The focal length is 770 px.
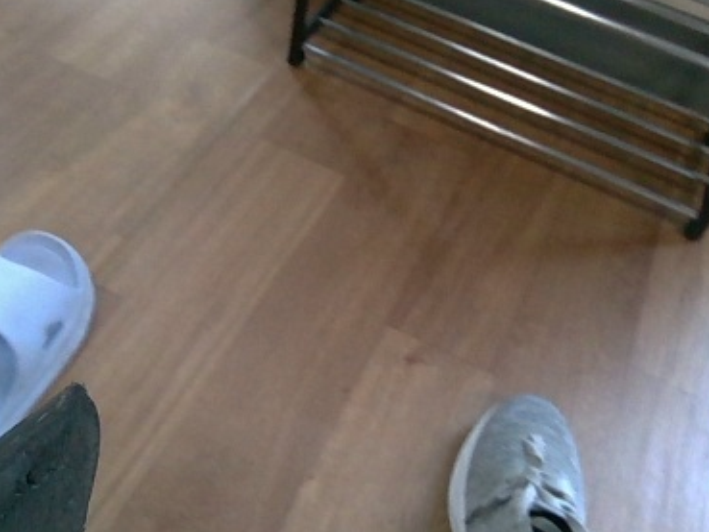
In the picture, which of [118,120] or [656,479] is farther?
[118,120]

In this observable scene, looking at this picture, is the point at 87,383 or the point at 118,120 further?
the point at 118,120

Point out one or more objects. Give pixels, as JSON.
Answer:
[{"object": "rack", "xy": [585, 29]}]

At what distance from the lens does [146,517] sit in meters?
0.55

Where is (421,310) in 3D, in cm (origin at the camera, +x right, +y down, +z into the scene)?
(6.1, 4.0, 70.5)

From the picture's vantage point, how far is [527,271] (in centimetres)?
74.9

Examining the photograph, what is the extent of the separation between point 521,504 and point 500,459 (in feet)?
0.17

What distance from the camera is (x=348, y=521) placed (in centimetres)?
57.8

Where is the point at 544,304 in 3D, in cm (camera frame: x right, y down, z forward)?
(17.9, 3.6, 72.8)

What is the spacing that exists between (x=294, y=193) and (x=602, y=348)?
1.075ft

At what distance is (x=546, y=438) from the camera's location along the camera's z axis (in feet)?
1.91

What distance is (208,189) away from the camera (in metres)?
0.75

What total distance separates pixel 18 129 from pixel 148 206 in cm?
17.1

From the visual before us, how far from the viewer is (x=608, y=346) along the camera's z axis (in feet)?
2.32

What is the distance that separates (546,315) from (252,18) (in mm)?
521

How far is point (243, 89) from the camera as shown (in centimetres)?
85.7

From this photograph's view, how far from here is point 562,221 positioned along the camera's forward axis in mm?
797
